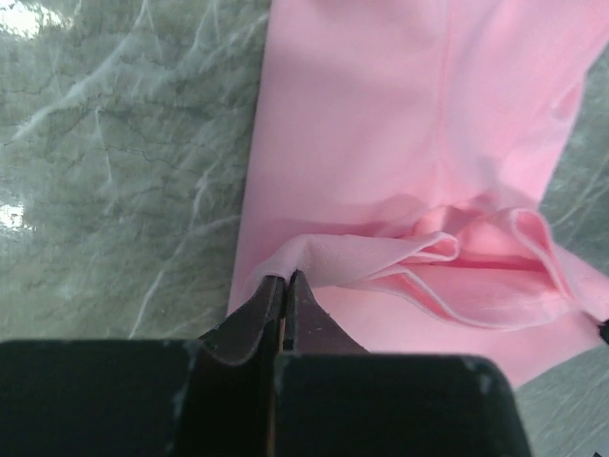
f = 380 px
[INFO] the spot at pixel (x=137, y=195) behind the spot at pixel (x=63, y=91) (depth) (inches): 0.9
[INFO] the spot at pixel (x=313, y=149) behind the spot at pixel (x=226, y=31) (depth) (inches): 1.1
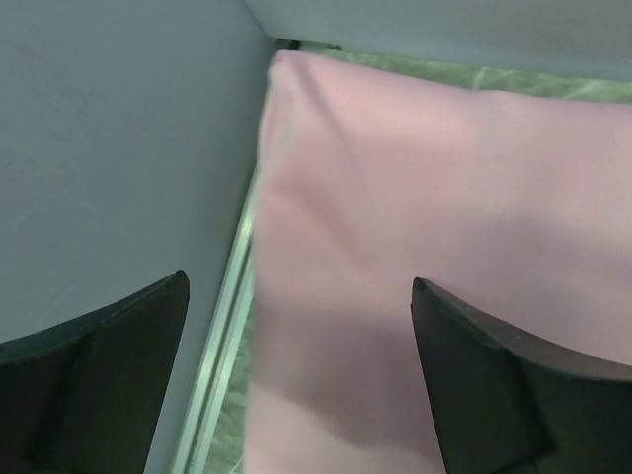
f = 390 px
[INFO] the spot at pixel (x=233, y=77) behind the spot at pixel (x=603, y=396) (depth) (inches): 9.2
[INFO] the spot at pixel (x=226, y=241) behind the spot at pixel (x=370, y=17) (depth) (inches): 2.9
